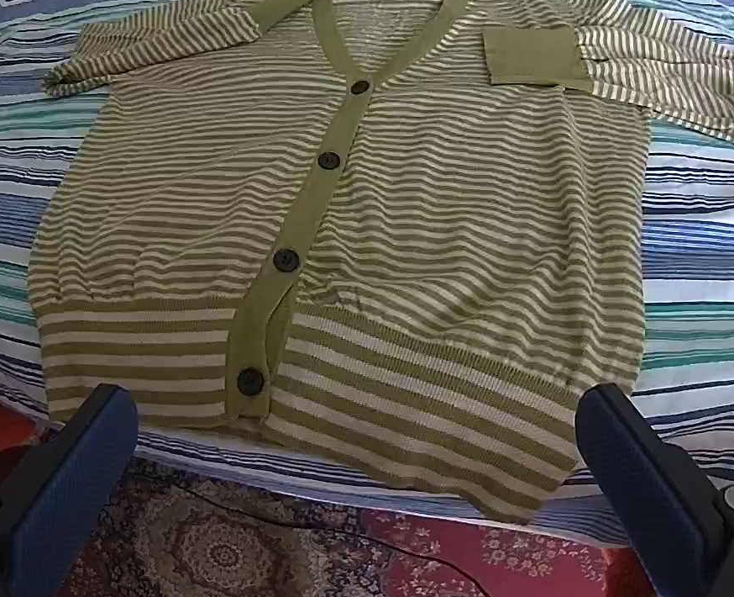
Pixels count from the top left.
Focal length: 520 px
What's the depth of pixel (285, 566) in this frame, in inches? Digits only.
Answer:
25.4
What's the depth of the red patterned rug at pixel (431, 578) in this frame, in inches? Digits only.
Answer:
24.6
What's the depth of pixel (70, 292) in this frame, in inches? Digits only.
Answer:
12.1
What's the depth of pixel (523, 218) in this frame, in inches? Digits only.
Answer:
12.0
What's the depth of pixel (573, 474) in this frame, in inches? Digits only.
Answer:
9.6
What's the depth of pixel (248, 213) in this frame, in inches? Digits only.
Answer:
12.5
